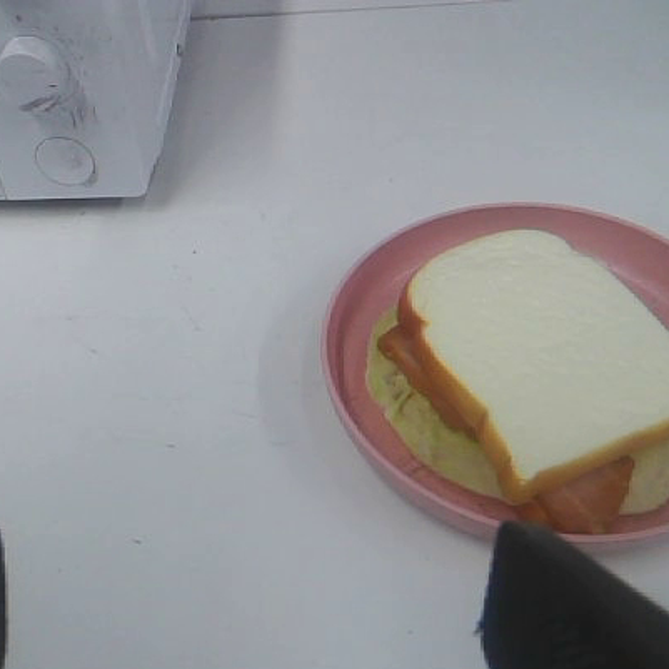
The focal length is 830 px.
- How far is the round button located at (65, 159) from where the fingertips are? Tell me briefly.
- It measures 43.4cm.
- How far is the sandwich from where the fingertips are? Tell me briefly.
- It measures 28.0cm.
